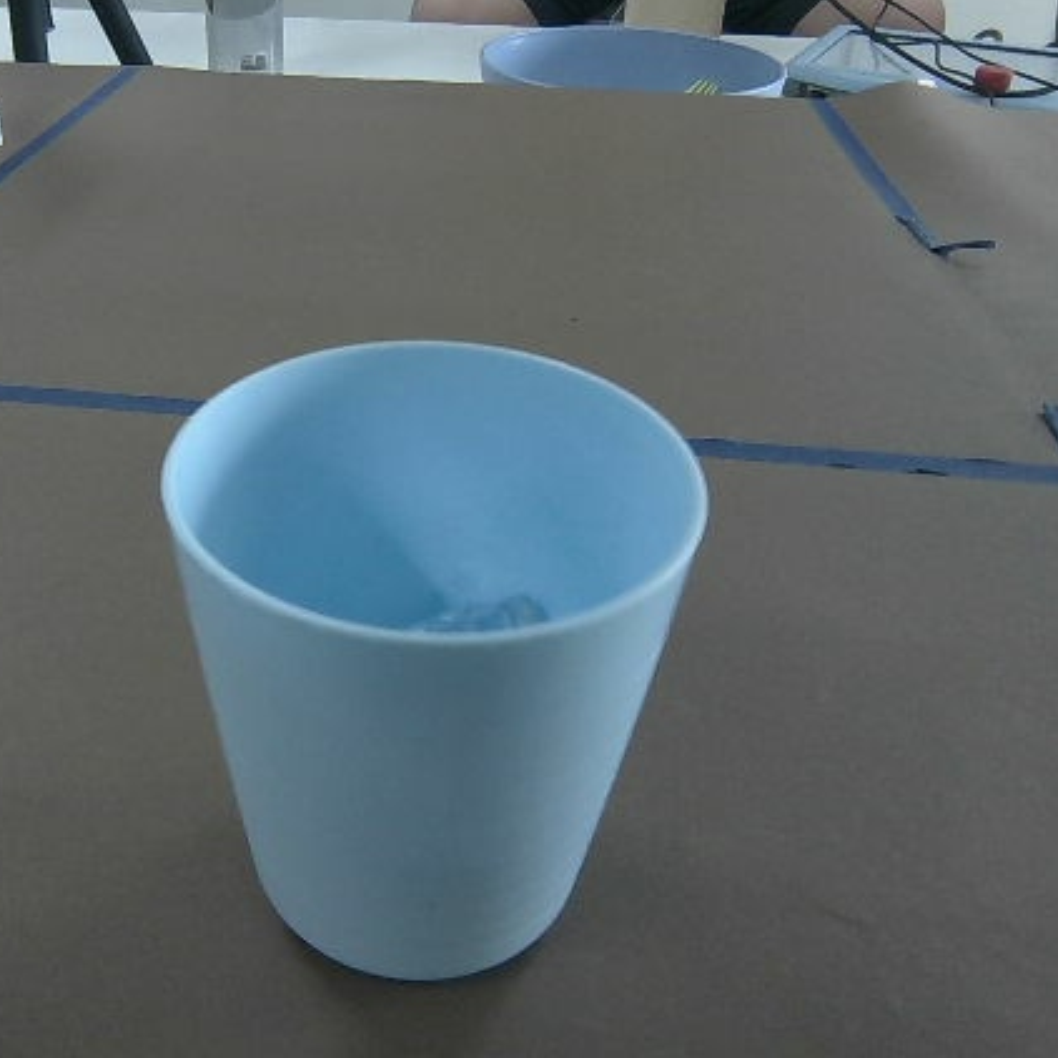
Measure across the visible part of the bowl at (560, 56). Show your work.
True size ≈ 19.7 cm
Edge pixels: (482, 50), (783, 65)
Apparent size = √((783 - 482)² + (65 - 50)²) = 301 px
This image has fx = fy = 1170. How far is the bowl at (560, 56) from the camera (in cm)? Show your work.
Distance from the camera = focal length · true size / apparent size = 1170 · 19.7 / 301 = 76.6 cm
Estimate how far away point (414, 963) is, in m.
0.186
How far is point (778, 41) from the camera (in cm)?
121.1
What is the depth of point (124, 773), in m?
0.232
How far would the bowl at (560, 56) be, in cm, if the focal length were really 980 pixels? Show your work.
Distance from the camera = focal length · true size / apparent size = 980 · 19.7 / 301 = 64.1 cm
